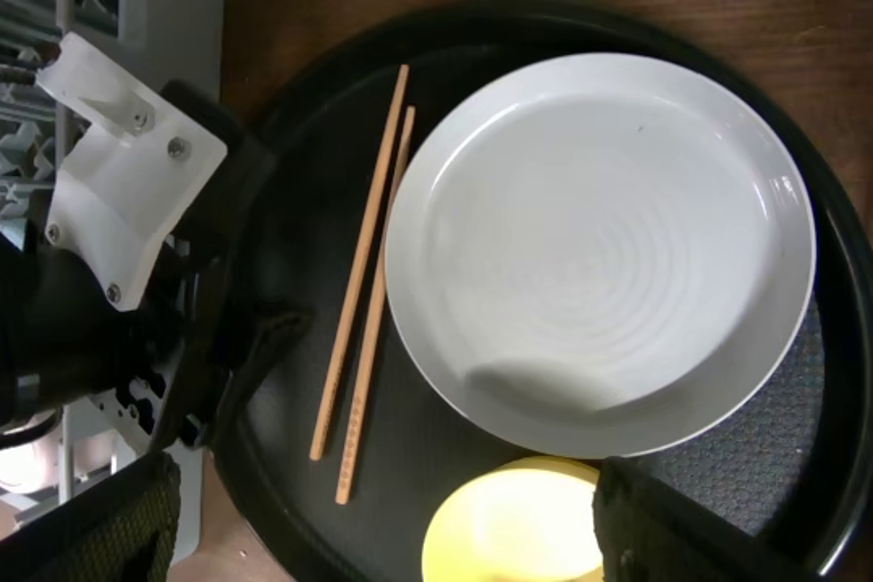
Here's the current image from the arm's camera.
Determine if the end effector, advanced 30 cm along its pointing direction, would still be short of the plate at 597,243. No.
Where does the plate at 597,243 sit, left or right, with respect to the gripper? right
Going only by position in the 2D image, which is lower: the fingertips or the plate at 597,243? The fingertips.
